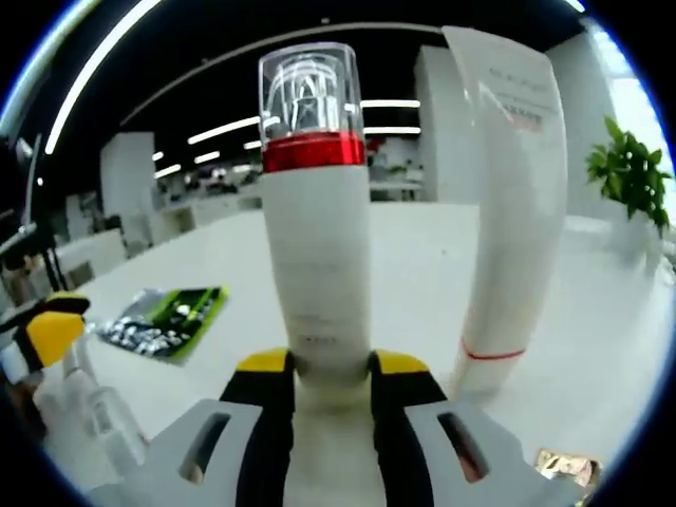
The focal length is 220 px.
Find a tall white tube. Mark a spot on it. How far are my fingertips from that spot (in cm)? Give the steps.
Where the fingertips would meet: pixel (354, 345), depth ≈ 12.8 cm
Tall white tube: pixel (315, 179), depth ≈ 6.6 cm
Forward = object depth − fingertip depth = 6.6 − 12.8 = -6.2 cm
Right of the fingertips ≈ -1.7 cm
Down from the fingertips ≈ -7.8 cm
Distance = √(forward² + right² + down²) = √((-6.2)² + (-1.7)² + (-7.8)²) = 10.1 cm
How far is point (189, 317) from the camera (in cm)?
18.4
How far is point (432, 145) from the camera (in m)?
2.19
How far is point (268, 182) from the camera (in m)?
0.07
